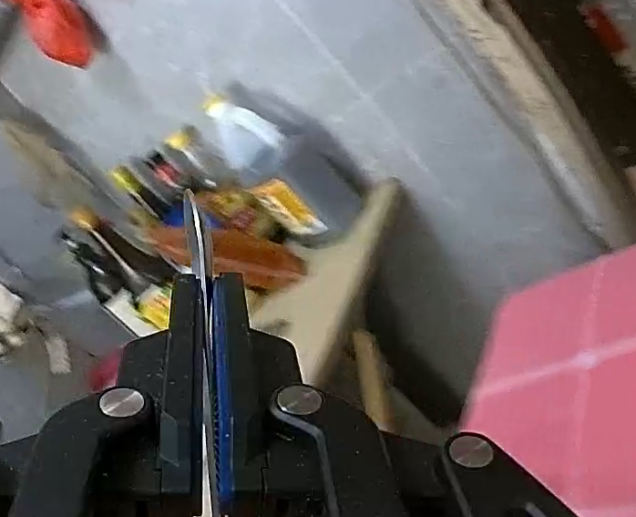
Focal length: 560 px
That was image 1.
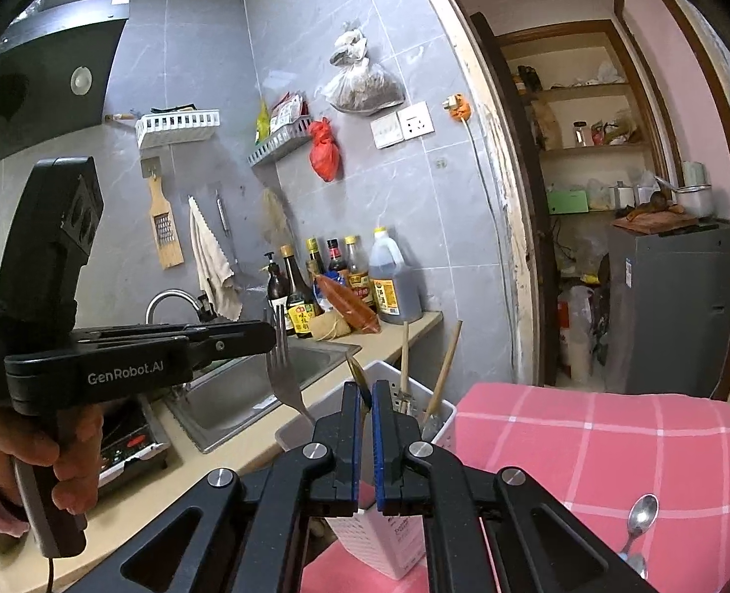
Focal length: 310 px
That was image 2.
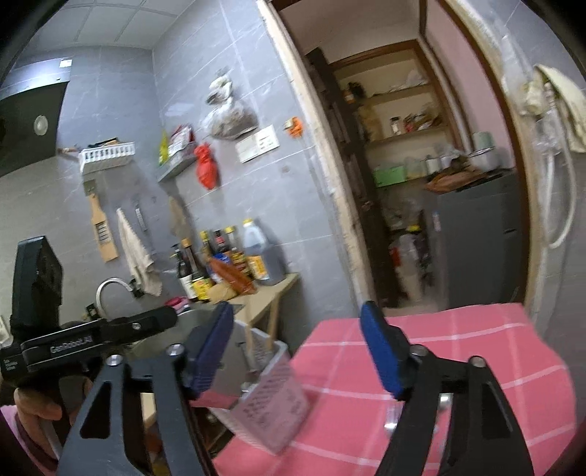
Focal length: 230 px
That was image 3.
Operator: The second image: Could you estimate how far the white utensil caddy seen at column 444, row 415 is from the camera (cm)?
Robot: 21.6 cm.
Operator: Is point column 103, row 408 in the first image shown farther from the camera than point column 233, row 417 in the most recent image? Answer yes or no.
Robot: No.
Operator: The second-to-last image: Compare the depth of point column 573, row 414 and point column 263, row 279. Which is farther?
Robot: Point column 263, row 279.
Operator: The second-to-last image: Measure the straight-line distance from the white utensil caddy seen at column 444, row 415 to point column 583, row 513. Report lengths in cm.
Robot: 18.9 cm.
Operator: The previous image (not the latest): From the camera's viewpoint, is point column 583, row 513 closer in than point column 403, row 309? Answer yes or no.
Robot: Yes.
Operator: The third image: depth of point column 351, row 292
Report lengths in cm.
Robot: 78.8 cm.
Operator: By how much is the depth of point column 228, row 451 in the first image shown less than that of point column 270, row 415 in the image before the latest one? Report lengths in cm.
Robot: 41.0 cm.
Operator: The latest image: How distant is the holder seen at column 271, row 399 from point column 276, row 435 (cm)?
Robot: 6.3 cm.
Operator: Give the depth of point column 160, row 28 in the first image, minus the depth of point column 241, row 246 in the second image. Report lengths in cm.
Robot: -20.2 cm.
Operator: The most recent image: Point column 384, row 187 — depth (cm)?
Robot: 179.3 cm.
